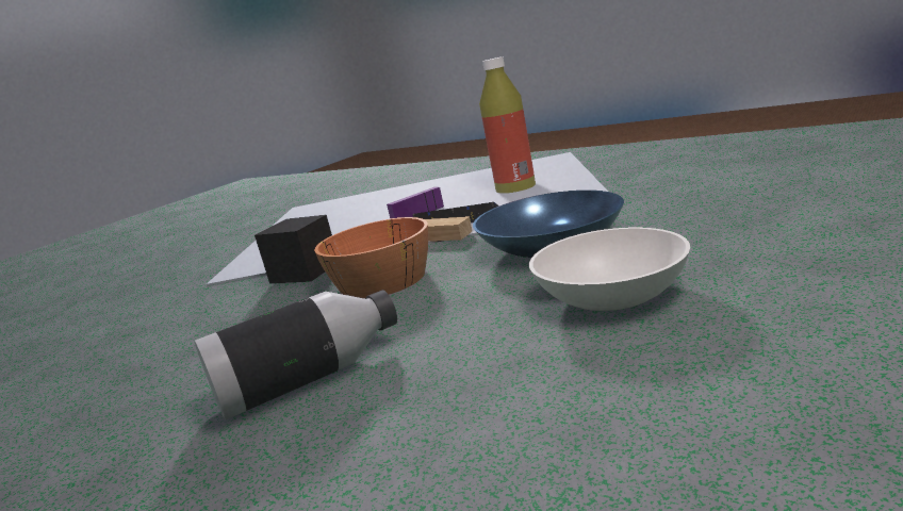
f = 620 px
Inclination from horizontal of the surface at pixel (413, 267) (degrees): 71
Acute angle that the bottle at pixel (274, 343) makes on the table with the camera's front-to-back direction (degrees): 63
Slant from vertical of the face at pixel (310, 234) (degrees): 0
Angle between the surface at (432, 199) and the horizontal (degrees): 90
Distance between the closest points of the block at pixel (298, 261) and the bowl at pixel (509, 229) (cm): 18.4
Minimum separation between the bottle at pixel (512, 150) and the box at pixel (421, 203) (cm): 8.5
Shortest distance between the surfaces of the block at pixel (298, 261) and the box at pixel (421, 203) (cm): 13.8
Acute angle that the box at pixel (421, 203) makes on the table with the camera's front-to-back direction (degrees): 55
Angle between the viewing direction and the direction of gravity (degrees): 72
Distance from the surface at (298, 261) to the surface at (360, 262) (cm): 13.7
